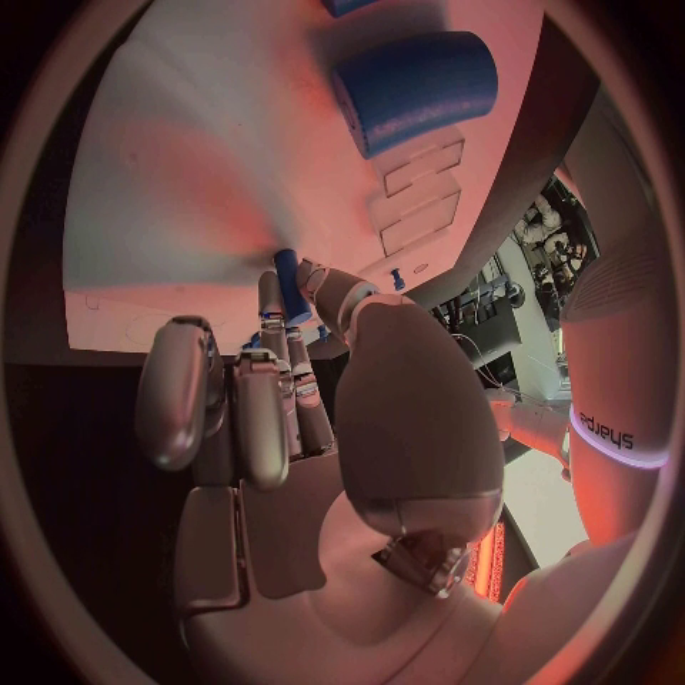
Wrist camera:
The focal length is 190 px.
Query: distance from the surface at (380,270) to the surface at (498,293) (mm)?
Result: 1708 millimeters.
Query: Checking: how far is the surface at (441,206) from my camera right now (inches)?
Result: 4.6 inches.
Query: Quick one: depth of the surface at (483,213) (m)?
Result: 0.190 meters.
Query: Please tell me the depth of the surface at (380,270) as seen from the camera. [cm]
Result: 20.8 centimeters.
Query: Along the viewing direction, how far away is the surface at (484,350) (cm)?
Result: 125.7 centimeters.
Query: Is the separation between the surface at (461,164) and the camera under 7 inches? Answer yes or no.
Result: Yes.
